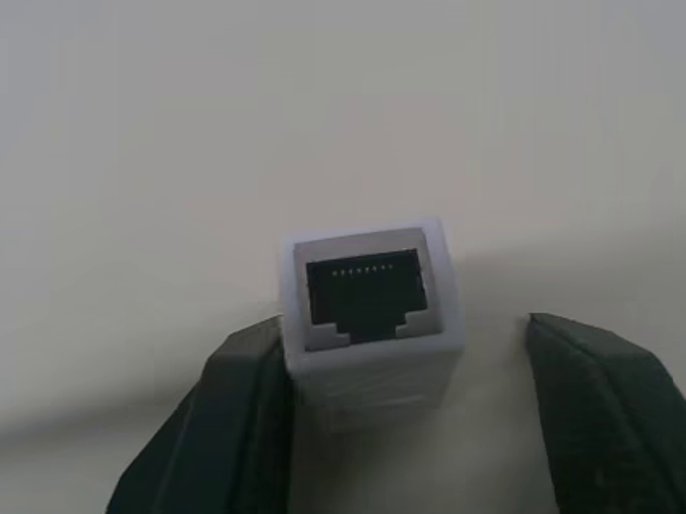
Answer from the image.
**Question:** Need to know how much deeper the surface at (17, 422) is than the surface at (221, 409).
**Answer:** Around 2.8 centimetres

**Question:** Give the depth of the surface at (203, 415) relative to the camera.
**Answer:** Around 6.9 centimetres

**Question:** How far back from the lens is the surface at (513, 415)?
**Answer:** Around 9.5 centimetres

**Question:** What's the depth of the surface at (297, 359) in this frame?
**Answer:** Around 7.8 centimetres

